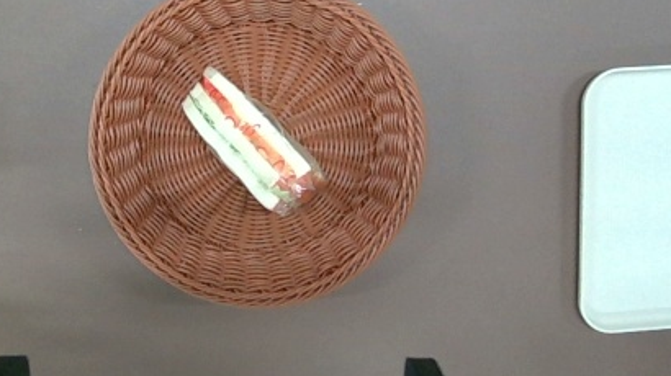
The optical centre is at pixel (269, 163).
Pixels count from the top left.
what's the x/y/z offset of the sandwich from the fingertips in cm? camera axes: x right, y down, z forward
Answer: (-0.1, -6.8, 34.7)
